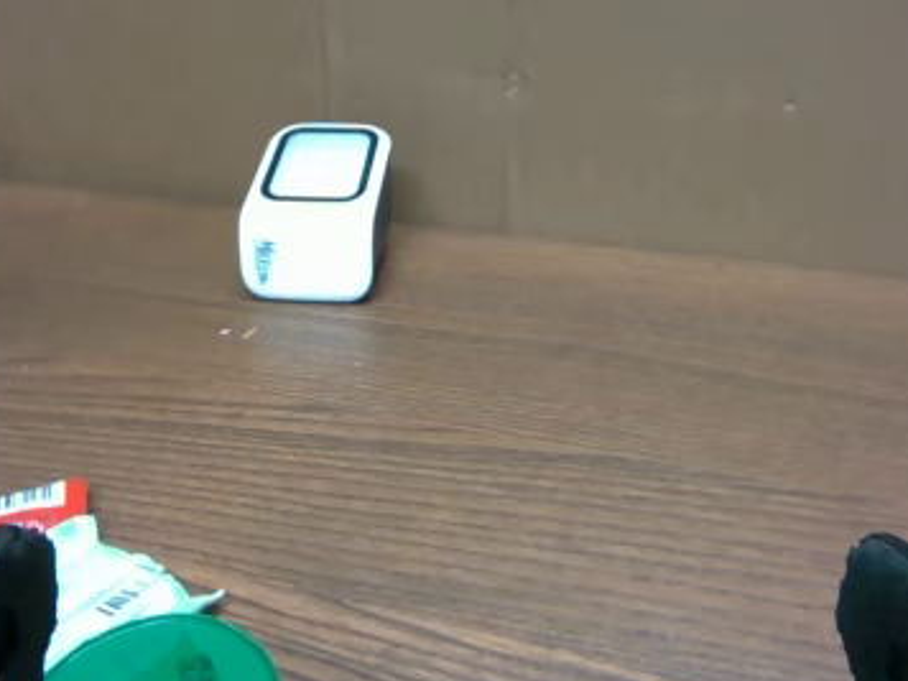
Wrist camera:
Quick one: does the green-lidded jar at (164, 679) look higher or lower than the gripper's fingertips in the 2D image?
Lower.
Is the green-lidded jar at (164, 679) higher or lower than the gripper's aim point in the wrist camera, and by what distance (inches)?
Down 4 inches.
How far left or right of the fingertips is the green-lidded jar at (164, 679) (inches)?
Left 3 inches.
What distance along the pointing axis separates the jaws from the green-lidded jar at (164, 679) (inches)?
3 inches.
